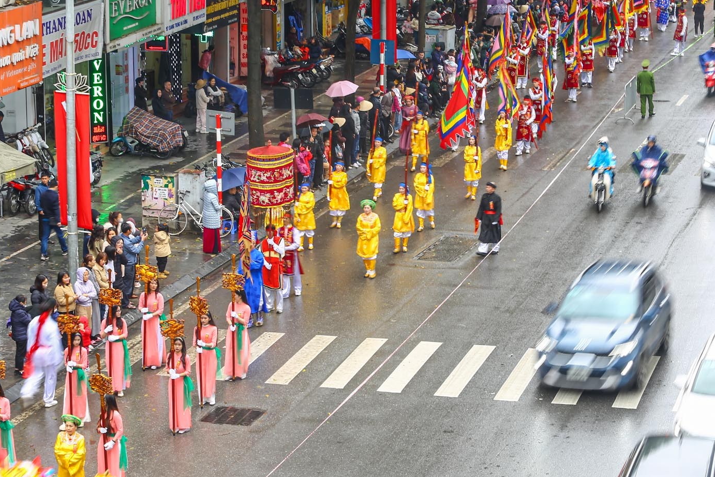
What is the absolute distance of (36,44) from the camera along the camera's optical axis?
31.3m

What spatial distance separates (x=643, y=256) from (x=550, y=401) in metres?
7.64

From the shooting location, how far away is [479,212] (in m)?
28.8

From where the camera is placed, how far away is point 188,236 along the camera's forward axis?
101 feet

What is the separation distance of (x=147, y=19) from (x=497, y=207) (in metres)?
12.0

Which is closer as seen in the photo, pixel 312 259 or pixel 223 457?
pixel 223 457

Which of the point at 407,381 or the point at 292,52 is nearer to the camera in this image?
the point at 407,381

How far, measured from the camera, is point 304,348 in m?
24.3

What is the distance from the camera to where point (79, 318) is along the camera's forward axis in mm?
21518

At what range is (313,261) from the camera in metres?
29.1

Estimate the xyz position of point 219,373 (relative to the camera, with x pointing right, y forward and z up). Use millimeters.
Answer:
(-2118, 23145, -2080)

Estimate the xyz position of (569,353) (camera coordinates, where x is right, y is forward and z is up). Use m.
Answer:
(3.12, 21.99, -1.70)

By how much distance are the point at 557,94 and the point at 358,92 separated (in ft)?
20.1

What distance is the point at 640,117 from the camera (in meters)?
41.2

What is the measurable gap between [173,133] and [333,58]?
1302 centimetres

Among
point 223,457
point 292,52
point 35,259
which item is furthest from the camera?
point 292,52

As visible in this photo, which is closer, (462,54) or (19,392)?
(19,392)

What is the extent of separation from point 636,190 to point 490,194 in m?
6.10

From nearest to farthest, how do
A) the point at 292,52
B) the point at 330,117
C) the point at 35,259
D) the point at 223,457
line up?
the point at 223,457 → the point at 35,259 → the point at 330,117 → the point at 292,52

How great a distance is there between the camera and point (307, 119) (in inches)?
1386

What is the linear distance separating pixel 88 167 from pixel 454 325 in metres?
6.80

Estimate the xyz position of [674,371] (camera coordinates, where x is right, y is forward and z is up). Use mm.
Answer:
(4858, 22778, -2033)

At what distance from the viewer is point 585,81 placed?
4559cm
